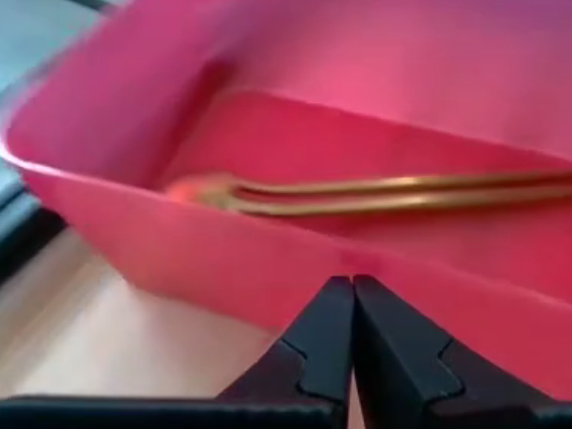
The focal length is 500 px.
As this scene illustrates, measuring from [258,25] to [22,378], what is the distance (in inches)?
6.12

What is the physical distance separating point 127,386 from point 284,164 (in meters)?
0.10

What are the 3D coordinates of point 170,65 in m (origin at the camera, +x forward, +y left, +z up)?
(0.193, 0.044, 0.057)

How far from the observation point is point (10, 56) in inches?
68.94

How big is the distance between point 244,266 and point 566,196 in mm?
132

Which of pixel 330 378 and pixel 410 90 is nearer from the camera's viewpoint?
pixel 330 378

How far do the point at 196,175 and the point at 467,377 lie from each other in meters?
0.15

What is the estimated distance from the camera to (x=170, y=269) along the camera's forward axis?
0.486 ft

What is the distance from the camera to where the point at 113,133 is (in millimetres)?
174

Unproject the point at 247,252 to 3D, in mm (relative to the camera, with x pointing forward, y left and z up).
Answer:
(123, 9, -9)

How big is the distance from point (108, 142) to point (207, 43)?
6.4 centimetres

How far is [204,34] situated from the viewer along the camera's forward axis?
0.670ft

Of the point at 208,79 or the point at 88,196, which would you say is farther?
the point at 208,79

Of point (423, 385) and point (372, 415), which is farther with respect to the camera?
point (372, 415)

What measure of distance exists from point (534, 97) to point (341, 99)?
0.256 feet

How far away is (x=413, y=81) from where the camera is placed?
20.0 centimetres

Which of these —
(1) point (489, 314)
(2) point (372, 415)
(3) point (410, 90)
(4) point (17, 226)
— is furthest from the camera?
(3) point (410, 90)

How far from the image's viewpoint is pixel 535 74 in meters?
0.18

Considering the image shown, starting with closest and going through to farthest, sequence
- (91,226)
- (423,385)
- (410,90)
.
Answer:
1. (423,385)
2. (91,226)
3. (410,90)

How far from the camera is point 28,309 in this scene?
17.1 cm

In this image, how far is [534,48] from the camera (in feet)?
0.56

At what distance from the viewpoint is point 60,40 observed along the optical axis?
1.78 m

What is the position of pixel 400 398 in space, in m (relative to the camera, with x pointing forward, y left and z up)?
(0.068, -0.016, -0.025)
